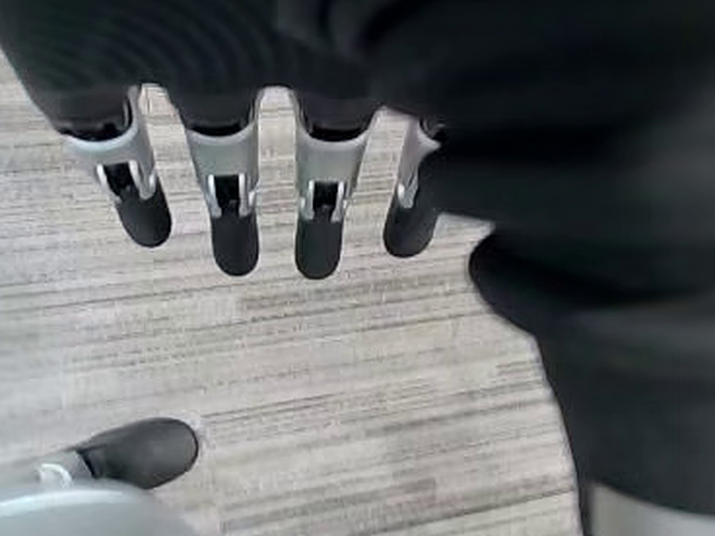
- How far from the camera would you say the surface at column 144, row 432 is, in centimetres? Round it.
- Approximately 51 centimetres.
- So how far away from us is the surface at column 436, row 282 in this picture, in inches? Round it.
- That's 26 inches.
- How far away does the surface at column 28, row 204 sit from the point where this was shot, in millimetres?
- Approximately 561 millimetres.
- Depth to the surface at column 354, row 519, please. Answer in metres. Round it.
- It's about 0.56 metres away.
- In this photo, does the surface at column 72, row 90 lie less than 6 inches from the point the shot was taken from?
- Yes.
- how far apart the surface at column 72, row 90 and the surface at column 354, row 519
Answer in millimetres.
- I get 544 millimetres.
